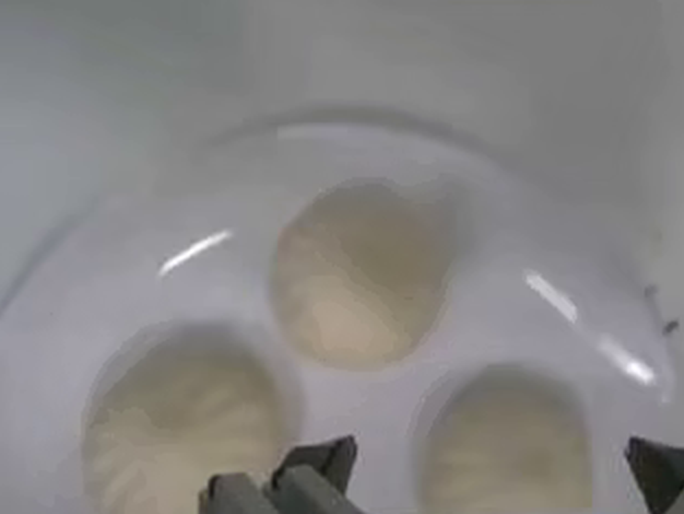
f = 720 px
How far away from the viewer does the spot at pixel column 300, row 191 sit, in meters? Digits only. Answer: 0.327
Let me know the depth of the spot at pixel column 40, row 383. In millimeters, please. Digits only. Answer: 318
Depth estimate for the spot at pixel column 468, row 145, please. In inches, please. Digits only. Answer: 12.9
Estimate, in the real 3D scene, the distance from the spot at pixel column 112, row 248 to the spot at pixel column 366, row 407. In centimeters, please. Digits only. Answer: 12.8
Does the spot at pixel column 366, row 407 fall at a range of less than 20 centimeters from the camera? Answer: Nope
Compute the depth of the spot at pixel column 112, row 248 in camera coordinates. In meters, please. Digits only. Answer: 0.326
